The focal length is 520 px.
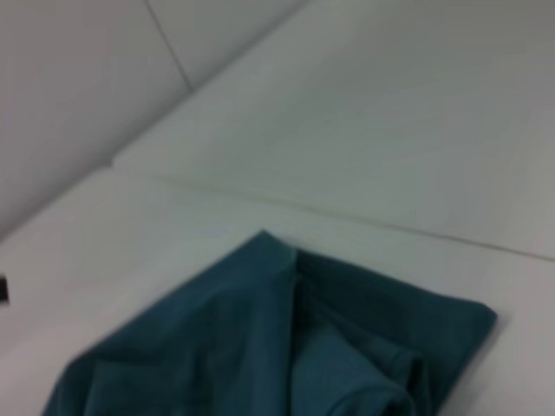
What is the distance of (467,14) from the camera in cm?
76.0

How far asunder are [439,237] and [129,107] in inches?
22.88

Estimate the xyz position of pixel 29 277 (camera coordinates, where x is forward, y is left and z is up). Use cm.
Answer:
(61.9, 29.5, -7.8)

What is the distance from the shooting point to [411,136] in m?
0.55

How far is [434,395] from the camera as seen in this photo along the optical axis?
310 mm

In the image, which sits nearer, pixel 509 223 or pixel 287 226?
pixel 509 223

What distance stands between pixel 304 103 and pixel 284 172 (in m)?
0.17

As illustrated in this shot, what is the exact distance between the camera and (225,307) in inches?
15.39

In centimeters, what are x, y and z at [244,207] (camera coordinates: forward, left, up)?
(56.4, 4.1, 0.3)

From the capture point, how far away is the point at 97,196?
28.95 inches

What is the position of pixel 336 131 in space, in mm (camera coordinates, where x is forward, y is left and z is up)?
(624, -65, 94)

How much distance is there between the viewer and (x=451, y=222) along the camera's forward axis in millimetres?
426

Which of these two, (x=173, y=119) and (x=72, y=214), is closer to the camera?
(x=72, y=214)

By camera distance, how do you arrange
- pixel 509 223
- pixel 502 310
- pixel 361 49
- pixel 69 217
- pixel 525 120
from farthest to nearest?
pixel 361 49 → pixel 69 217 → pixel 525 120 → pixel 509 223 → pixel 502 310

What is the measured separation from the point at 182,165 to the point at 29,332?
0.28 meters

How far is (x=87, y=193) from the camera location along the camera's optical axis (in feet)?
2.48

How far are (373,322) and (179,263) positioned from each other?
0.23m

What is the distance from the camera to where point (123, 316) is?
0.49 m

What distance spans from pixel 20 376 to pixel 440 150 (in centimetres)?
44.2

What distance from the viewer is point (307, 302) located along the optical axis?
1.249 feet

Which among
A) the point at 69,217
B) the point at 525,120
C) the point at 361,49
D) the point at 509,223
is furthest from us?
the point at 361,49

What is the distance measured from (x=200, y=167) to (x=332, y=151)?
0.19 m

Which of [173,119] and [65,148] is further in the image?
[173,119]
